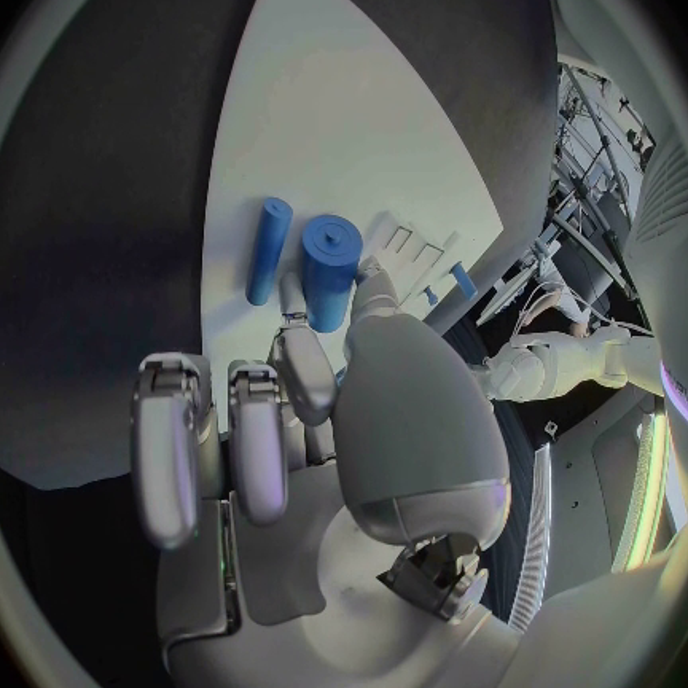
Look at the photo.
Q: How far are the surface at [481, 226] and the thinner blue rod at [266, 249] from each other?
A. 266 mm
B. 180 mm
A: A
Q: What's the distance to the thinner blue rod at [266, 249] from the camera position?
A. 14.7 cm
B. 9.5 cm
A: B
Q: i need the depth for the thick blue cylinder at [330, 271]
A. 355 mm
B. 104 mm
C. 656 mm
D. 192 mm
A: B
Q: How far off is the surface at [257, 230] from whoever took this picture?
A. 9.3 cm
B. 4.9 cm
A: A
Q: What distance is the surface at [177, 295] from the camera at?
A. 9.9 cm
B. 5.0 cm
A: A
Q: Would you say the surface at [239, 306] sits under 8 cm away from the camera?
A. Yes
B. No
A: B
